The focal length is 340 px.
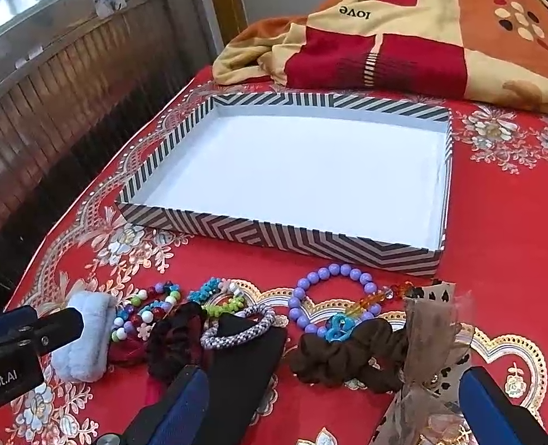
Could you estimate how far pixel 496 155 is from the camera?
340 millimetres

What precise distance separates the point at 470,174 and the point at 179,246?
312 mm

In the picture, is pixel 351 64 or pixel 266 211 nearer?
pixel 266 211

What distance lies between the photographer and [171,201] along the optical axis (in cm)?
38.6

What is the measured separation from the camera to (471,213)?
28.9 cm

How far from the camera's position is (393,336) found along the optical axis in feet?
0.59

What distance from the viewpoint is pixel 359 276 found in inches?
10.19

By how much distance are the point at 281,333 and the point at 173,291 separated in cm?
11.1

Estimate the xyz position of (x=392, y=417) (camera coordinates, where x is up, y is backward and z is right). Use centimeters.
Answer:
(-11.7, -17.4, 6.9)

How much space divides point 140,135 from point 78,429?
0.46 m

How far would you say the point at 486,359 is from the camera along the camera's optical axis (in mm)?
195

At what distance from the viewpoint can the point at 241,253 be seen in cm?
31.1

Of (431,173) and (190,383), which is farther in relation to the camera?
(431,173)

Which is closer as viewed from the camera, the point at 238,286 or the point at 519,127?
the point at 238,286

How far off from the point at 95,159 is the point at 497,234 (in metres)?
0.66

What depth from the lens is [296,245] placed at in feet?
0.93

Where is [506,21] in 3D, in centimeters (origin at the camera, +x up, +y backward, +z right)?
(38.7, -43.6, 38.5)
